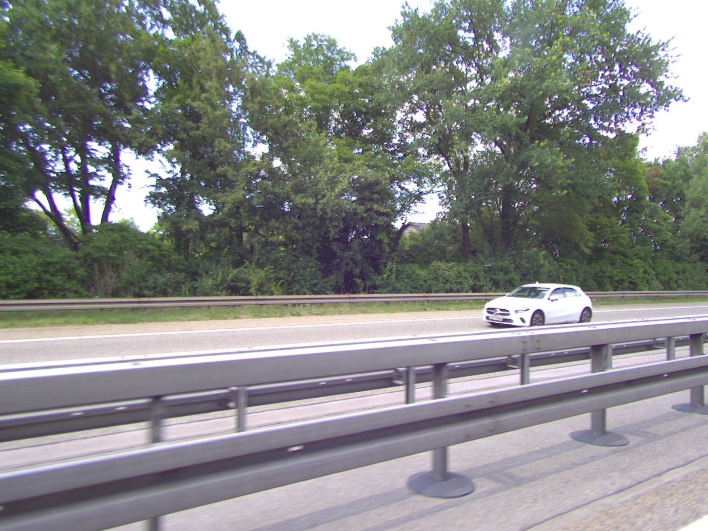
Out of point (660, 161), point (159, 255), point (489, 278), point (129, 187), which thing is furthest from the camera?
point (660, 161)

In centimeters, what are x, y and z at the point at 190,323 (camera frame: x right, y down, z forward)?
(-503, 169, 1361)

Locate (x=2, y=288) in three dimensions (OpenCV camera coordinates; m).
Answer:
(-11.61, 0.72, 14.58)

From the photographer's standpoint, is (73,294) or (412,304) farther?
(412,304)

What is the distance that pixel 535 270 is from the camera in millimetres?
28126

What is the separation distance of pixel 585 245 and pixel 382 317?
847 inches

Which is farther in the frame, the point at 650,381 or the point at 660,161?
the point at 660,161

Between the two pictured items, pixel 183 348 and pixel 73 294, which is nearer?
pixel 183 348

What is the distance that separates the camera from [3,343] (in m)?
9.70

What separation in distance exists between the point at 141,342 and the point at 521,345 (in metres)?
9.05

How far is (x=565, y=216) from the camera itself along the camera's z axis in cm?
3136

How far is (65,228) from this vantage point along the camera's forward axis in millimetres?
23334

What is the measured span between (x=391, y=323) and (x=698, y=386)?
30.9 feet

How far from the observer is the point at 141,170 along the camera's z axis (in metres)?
26.8

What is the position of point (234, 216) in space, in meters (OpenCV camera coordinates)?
(-5.21, -2.04, 19.37)

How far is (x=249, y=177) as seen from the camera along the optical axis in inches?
817

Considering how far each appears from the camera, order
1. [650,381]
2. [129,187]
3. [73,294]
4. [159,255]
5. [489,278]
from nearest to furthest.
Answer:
1. [650,381]
2. [73,294]
3. [159,255]
4. [129,187]
5. [489,278]

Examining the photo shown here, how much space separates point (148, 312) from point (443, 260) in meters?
16.1

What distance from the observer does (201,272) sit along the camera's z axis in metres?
19.0

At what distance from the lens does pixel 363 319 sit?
15.4m

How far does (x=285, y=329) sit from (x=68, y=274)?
976 cm

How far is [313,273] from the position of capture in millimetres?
20907

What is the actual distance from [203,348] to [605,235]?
31.9 meters
